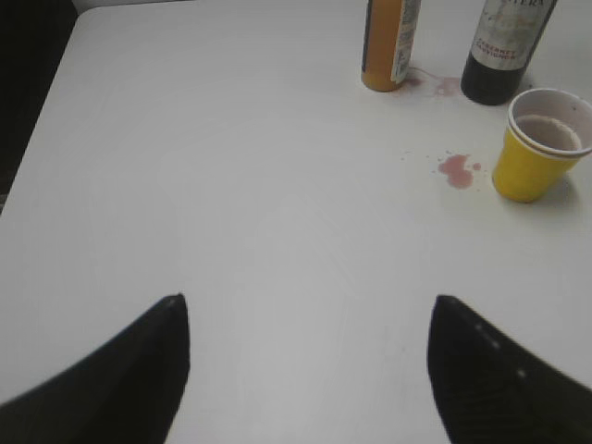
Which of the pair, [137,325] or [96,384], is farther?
[137,325]

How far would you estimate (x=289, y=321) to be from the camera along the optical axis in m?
0.354

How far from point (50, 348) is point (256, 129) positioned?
0.272 metres

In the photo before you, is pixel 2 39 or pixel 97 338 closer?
pixel 97 338

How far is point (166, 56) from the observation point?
0.558m

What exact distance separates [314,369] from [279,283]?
0.244 feet

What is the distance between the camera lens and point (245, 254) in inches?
15.36

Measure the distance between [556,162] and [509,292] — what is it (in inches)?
4.24

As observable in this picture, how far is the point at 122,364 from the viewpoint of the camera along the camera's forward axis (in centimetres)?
8.4

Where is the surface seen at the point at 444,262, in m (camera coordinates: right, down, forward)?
(0.121, 0.045, 0.380)

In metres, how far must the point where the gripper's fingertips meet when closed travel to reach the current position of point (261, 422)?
0.226

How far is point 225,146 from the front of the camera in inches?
18.39

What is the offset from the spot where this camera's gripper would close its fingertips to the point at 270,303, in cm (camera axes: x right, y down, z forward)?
(-2.5, 4.4, 24.3)

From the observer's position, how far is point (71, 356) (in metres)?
0.344

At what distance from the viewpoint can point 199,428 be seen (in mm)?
313

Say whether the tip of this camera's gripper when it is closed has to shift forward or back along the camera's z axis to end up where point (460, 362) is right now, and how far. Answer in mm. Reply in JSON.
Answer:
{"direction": "back", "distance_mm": 23}

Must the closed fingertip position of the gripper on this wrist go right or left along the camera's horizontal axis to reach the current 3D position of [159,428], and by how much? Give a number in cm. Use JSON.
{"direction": "left", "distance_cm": 3.3}

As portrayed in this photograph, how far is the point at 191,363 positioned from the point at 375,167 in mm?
242

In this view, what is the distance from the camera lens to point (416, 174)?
0.437 metres

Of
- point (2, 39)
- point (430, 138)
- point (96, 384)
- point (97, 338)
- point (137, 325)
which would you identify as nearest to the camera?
point (96, 384)

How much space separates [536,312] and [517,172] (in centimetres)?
11.4

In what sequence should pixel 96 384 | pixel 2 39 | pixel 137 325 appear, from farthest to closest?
1. pixel 2 39
2. pixel 137 325
3. pixel 96 384

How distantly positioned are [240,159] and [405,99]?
0.195 m

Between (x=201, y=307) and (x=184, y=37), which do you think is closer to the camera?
(x=201, y=307)

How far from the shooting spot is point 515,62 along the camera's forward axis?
451 mm

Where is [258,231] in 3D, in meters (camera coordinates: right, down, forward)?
(-0.036, 0.021, 0.404)

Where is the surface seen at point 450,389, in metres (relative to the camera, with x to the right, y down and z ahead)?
(0.034, 0.041, 0.103)
